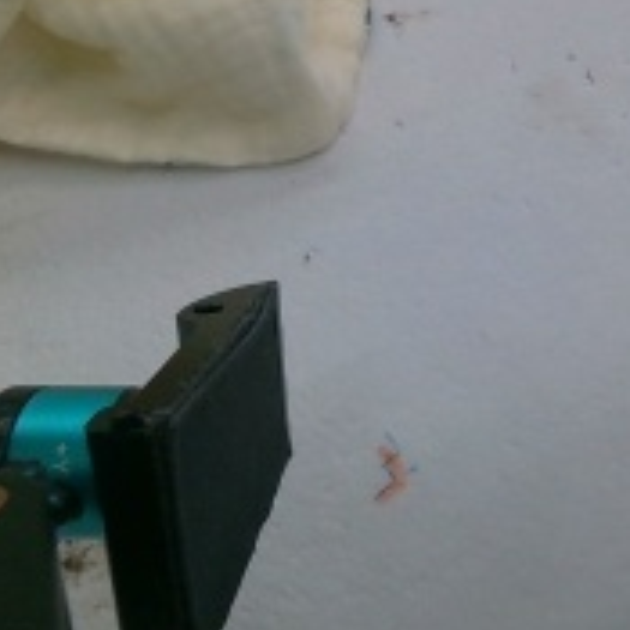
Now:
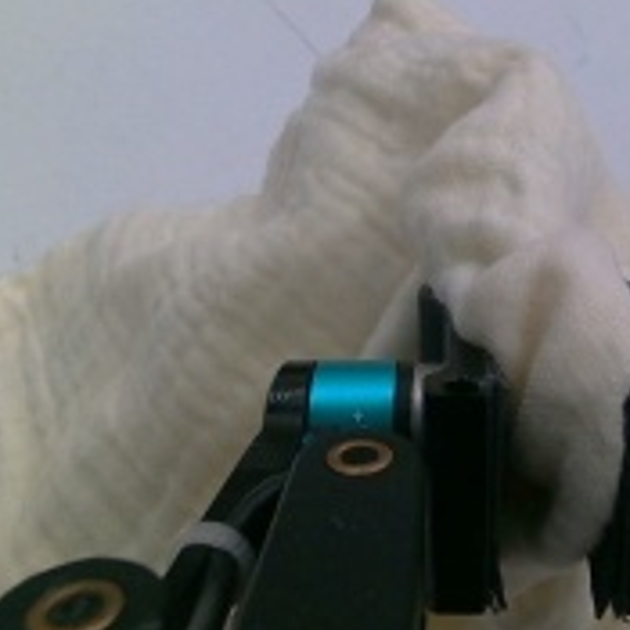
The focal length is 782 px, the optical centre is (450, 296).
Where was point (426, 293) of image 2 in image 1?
moved
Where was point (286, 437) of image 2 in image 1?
on the gripper
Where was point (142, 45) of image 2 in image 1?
out of view
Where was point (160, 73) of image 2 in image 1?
out of view
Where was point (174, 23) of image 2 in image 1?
out of view
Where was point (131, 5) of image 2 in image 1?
out of view
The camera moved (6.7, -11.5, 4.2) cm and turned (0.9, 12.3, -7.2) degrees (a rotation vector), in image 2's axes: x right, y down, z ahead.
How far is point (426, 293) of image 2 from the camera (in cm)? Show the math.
Match in image 1: it moved, so can't triangulate
Depth by eye ≈ 10.0 cm
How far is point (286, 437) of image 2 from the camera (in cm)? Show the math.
Match in image 1: it moves with the camera, so can't triangulate
Depth by eye ≈ 8.1 cm
